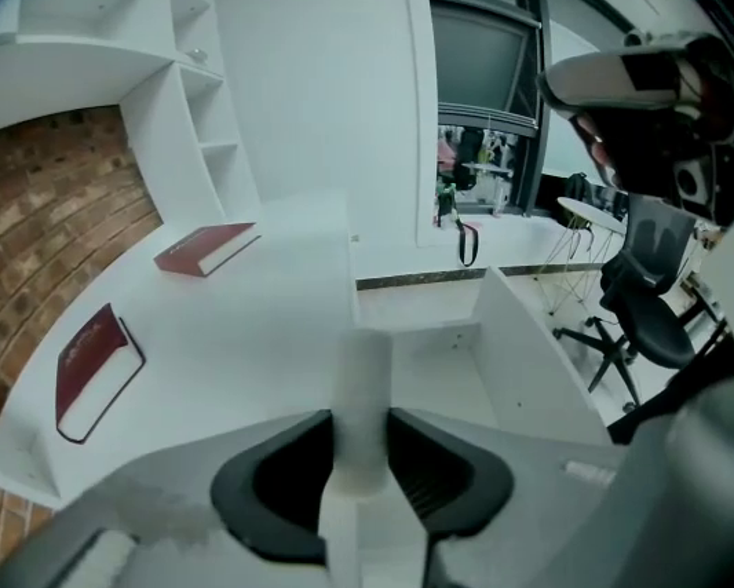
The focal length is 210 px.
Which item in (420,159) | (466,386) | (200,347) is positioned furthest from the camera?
(420,159)

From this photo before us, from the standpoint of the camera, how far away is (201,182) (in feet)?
1.41

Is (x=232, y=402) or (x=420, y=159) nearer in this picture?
(x=232, y=402)

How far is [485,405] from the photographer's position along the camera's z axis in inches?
12.67

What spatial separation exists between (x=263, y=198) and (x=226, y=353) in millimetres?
1073

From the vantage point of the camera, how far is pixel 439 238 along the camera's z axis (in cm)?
128.0

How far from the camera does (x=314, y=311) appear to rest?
235 millimetres

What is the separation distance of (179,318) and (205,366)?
0.432 feet

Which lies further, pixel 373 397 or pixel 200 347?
pixel 200 347

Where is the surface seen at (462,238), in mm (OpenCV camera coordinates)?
(619, -361, 1283)

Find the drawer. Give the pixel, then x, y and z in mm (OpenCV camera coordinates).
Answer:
(492, 344), at (220, 87, 331)

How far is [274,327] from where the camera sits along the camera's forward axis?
220 mm

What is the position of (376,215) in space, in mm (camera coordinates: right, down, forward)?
(58, -448, 1148)

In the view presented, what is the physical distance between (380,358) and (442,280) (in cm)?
149.9

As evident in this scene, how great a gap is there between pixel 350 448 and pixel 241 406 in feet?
0.38

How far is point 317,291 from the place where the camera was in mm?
265

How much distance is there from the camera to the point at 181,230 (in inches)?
19.70

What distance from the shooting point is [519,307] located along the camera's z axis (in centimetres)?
25.8
